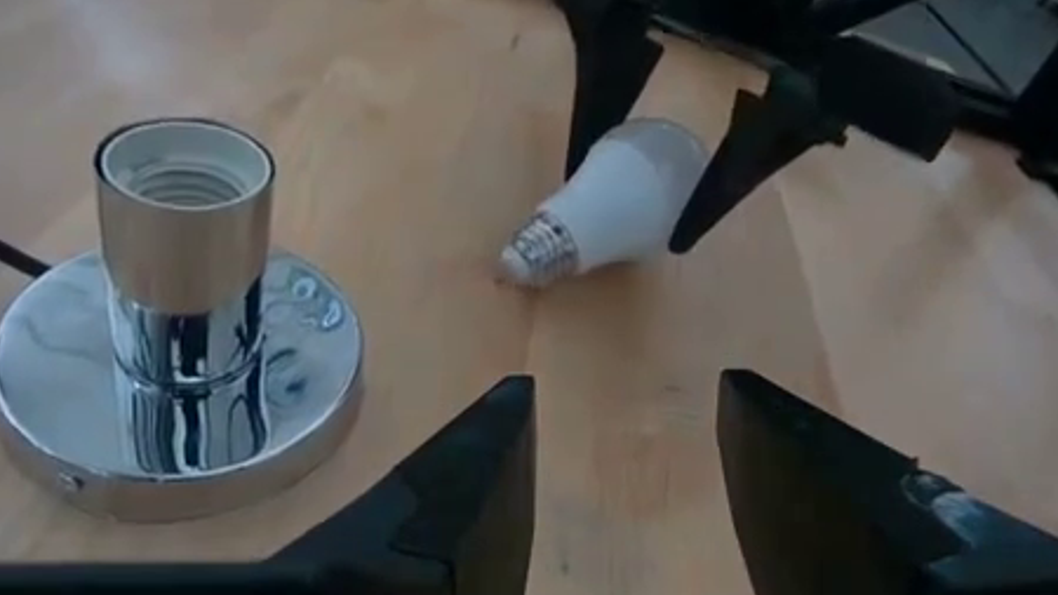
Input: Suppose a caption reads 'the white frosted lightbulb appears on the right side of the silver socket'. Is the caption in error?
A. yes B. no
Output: B. no
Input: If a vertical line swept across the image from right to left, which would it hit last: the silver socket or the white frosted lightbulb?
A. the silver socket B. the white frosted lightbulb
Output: A. the silver socket
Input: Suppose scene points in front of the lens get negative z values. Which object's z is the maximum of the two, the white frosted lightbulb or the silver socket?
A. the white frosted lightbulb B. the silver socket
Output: B. the silver socket
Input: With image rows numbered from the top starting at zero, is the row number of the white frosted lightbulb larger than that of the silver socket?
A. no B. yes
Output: A. no
